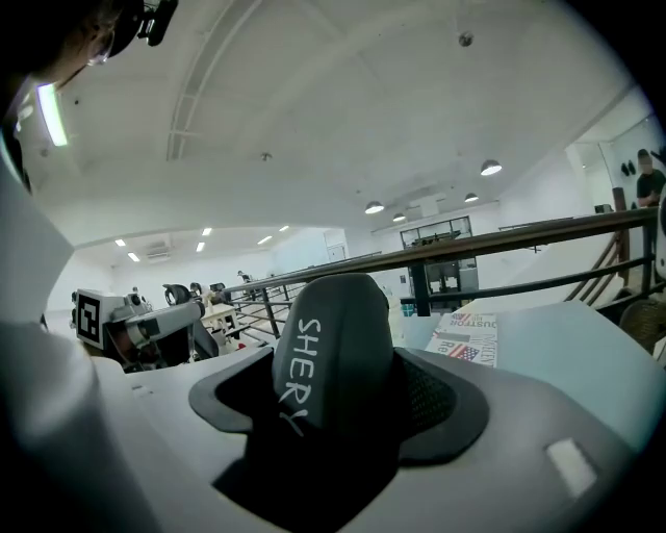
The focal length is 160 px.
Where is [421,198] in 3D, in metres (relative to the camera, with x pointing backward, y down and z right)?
(-5.342, -2.818, 3.536)

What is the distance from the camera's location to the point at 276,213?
11.651 feet

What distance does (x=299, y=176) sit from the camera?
3.798m

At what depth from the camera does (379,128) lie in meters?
2.591

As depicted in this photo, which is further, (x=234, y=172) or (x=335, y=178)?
(x=335, y=178)

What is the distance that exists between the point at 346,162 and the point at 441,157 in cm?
287.9

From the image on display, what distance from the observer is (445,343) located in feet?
1.080

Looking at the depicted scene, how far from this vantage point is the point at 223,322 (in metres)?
2.644

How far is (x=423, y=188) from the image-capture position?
18.013 ft

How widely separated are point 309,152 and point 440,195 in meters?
5.057

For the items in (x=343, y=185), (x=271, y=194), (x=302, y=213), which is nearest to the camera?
(x=271, y=194)

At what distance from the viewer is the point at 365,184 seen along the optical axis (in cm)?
501.7

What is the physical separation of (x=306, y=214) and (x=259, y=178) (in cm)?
159.9

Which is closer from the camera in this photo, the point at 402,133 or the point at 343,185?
the point at 402,133

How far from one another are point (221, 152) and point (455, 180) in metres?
7.421

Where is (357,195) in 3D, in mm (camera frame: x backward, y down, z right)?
(-5871, -2996, 1029)

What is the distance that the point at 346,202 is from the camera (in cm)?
554.6

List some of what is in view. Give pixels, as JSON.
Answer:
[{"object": "case", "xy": [334, 350]}]
